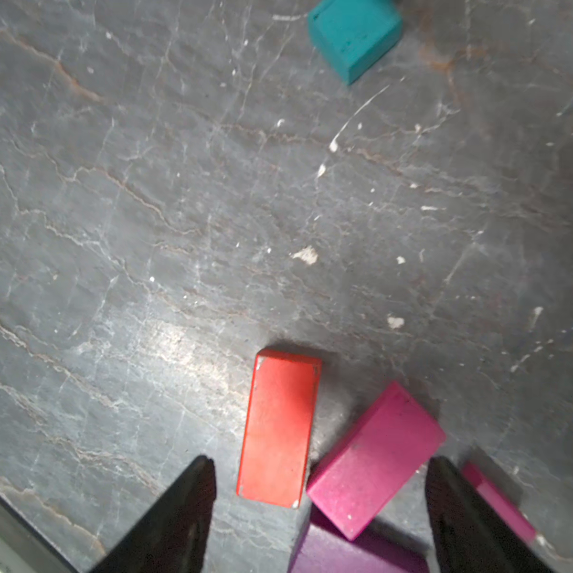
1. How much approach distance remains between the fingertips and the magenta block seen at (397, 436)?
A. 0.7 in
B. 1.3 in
B
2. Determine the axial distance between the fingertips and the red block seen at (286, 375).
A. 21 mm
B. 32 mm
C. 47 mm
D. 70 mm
C
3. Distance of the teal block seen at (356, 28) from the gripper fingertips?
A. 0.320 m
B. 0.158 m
B
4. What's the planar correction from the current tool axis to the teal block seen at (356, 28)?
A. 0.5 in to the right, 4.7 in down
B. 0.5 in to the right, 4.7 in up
B
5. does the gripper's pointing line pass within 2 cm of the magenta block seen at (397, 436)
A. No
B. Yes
A
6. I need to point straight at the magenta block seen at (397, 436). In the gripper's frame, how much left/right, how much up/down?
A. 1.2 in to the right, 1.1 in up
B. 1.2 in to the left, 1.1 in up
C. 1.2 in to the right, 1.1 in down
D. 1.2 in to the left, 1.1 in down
C
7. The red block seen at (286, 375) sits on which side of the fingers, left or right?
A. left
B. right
A
